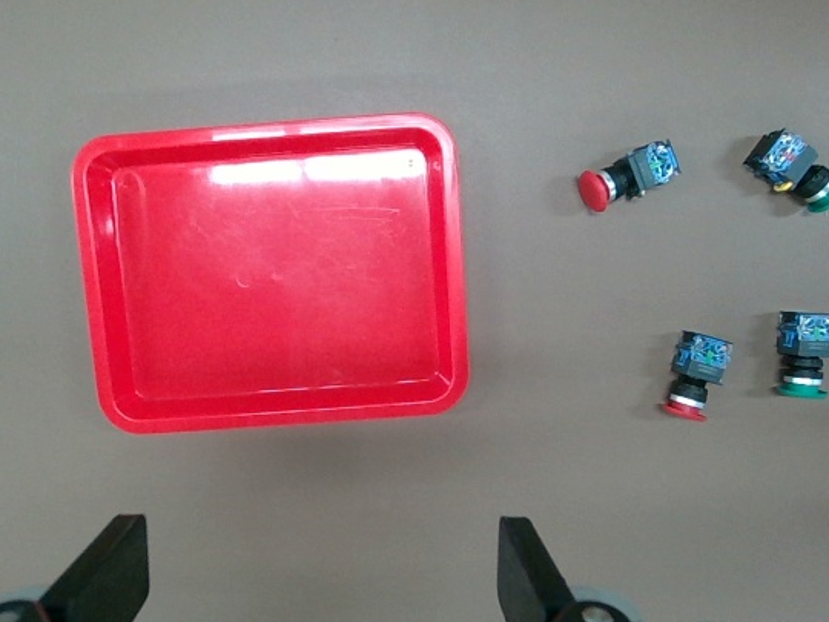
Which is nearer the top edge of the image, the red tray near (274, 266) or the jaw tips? The red tray near (274, 266) is nearer the top of the image than the jaw tips.
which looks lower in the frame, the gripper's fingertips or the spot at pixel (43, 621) The spot at pixel (43, 621) is lower in the frame.
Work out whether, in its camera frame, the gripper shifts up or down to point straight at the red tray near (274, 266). Up from the camera's view.
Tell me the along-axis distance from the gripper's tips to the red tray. 38.5 cm in the pointing direction.
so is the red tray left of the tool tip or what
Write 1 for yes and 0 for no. 1
